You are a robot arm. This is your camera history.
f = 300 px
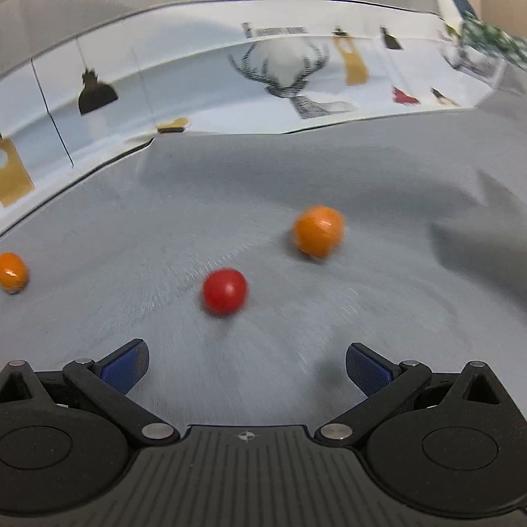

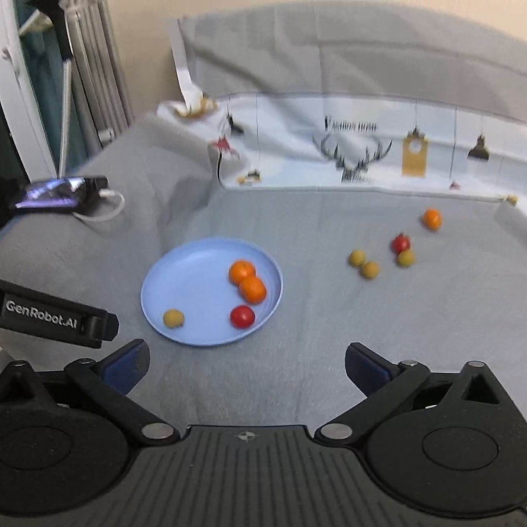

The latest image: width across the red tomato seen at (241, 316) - 3.1cm
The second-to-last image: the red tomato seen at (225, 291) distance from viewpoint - 17.2cm
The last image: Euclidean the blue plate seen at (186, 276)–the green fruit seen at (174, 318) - 8.9cm
